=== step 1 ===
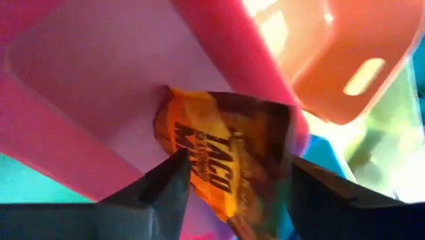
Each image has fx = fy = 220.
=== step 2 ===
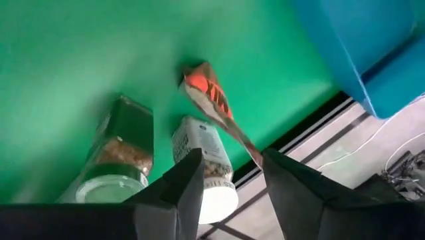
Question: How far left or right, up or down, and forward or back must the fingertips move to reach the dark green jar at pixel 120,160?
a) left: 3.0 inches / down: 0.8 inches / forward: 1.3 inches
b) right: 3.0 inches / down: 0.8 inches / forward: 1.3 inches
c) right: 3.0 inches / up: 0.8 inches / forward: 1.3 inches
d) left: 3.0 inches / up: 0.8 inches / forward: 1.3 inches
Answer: a

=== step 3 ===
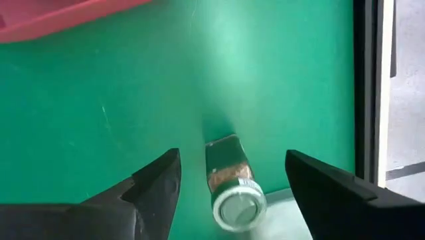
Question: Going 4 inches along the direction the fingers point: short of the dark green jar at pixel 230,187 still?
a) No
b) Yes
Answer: a

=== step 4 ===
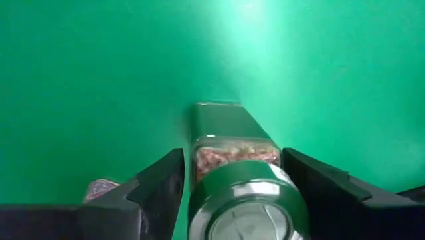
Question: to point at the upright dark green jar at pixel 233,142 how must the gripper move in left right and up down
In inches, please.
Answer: left: 0.1 inches / up: 0.5 inches

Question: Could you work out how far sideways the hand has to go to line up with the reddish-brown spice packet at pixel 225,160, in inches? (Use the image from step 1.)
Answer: left: 0.2 inches

